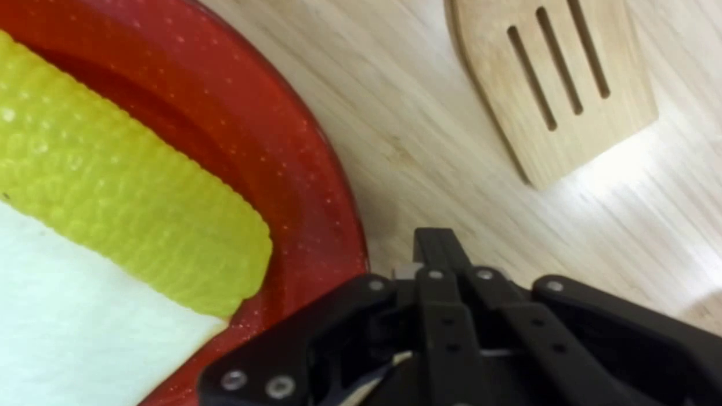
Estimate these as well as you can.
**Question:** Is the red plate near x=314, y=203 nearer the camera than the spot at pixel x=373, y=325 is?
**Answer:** no

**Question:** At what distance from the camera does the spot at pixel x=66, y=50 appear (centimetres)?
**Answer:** I'd say 13.8 cm.

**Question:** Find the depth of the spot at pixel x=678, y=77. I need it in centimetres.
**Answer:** It's about 17.4 cm away.

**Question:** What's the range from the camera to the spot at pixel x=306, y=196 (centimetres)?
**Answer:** It's about 16.2 cm away.

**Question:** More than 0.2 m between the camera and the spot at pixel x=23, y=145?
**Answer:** no

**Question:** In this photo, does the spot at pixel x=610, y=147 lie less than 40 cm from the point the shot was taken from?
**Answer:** yes

